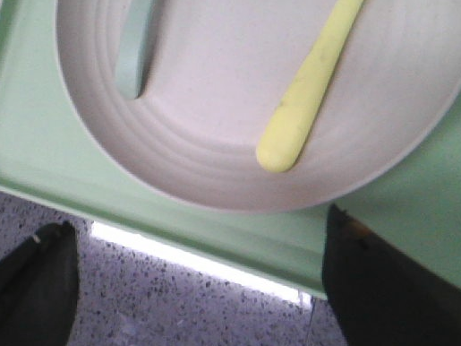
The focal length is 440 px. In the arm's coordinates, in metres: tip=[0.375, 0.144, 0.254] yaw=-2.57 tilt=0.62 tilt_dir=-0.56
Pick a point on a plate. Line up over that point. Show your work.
Plate: at (263, 79)
Spot straight below the gripper: (269, 233)
Gap right in the image ≈ 0.002 m
Gap up in the image ≈ 0.087 m
Image right, in the arm's axes = (cos(yaw), sin(yaw)) = (cos(-2.57), sin(-2.57)) = (-0.841, -0.541)
Image up, in the arm's axes = (-sin(yaw), cos(yaw)) = (0.541, -0.841)
Move = gap right × image right + gap up × image up = 0.002 × (-0.841, -0.541) + 0.087 × (0.541, -0.841) = (0.045, -0.074) m
Target = tip + move = (0.375, 0.144) + (0.045, -0.074) = (0.420, 0.070) m
Distance to move = √(0.045² + (-0.074)²) = 0.087 m
Lined up before moving (within 0.02 m)? 0.087 ≥ 0.02, so no
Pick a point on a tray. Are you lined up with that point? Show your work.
Tray: at (22, 133)
Spot straight below the gripper: (269, 233)
Gap right in the image ≈ -0.157 m
Gap up in the image ≈ 0.066 m
Image right, in the arm's axes = (cos(yaw), sin(yaw)) = (cos(-2.57), sin(-2.57)) = (-0.841, -0.541)
Image up, in the arm's axes = (-sin(yaw), cos(yaw)) = (0.541, -0.841)
Move = gap right × image right + gap up × image up = -0.157 × (-0.841, -0.541) + 0.066 × (0.541, -0.841) = (0.168, 0.029) m
Target = tip + move = (0.375, 0.144) + (0.168, 0.029) = (0.543, 0.173) m
Distance to move = √(0.168² + 0.029²) = 0.170 m
Lined up (within 0.02 m)? 0.170 ≥ 0.02, so no
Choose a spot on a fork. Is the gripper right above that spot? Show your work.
Fork: at (327, 62)
Spot straight below the gripper: (269, 233)
Gap right in the image ≈ 0.038 m
Gap up in the image ≈ 0.090 m
Image right, in the arm's axes = (cos(yaw), sin(yaw)) = (cos(-2.57), sin(-2.57)) = (-0.841, -0.541)
Image up, in the arm's axes = (-sin(yaw), cos(yaw)) = (0.541, -0.841)
Move = gap right × image right + gap up × image up = 0.038 × (-0.841, -0.541) + 0.090 × (0.541, -0.841) = (0.017, -0.096) m
Target = tip + move = (0.375, 0.144) + (0.017, -0.096) = (0.392, 0.048) m
Distance to move = √(0.017² + (-0.096)²) = 0.097 m
Lined up (within 0.02 m)? 0.097 ≥ 0.02, so no
